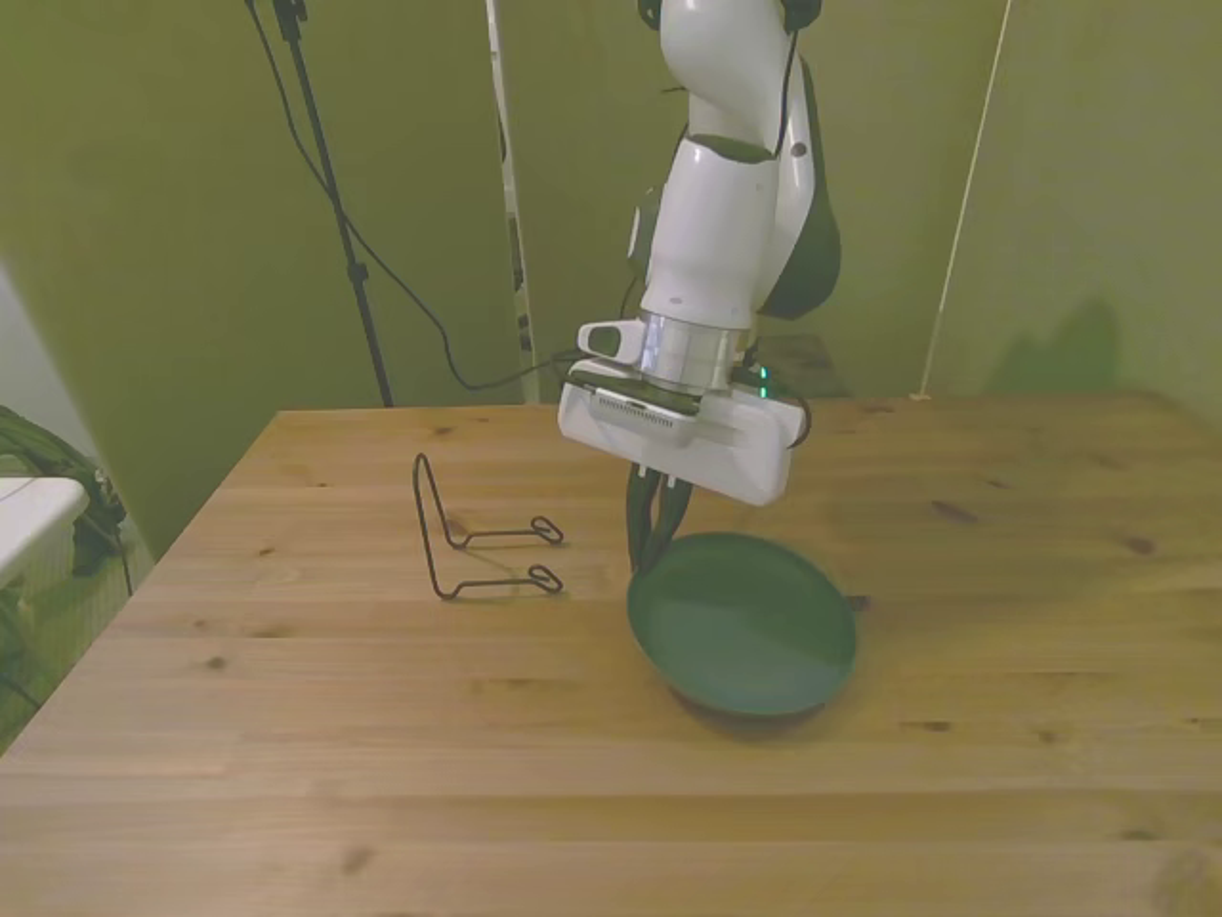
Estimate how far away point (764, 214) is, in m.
0.520
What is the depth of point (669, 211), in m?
0.530
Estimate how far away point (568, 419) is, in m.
0.632
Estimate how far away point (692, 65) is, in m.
0.680
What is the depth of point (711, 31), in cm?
65.0
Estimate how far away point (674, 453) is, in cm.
58.7
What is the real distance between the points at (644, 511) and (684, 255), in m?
0.212
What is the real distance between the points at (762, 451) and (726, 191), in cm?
18.5
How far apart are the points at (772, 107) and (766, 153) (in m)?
0.184
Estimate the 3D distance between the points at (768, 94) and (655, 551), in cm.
41.8
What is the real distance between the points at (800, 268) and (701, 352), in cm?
13.5
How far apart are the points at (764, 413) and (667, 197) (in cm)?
17.1
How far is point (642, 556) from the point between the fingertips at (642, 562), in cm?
1.6
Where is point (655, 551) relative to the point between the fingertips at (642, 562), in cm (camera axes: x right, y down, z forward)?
1.1, -1.2, -1.5
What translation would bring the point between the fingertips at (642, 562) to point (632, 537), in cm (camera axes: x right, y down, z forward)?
-0.9, -2.3, -1.3
